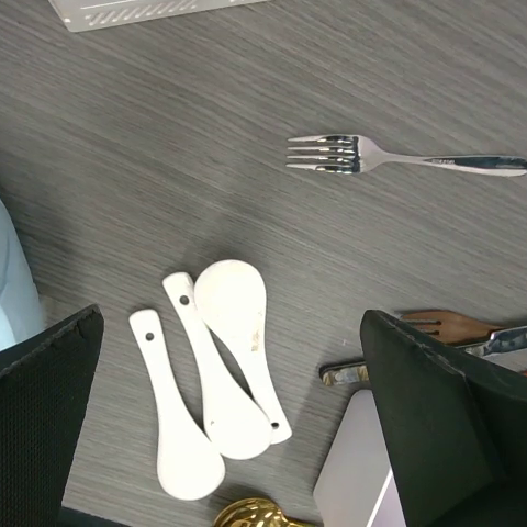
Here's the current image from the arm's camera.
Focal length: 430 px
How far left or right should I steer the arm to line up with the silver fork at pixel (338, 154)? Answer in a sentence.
In the left-right direction, the silver fork at pixel (338, 154) is displaced from the claw by 64 mm right.

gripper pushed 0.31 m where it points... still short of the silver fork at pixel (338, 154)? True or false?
false

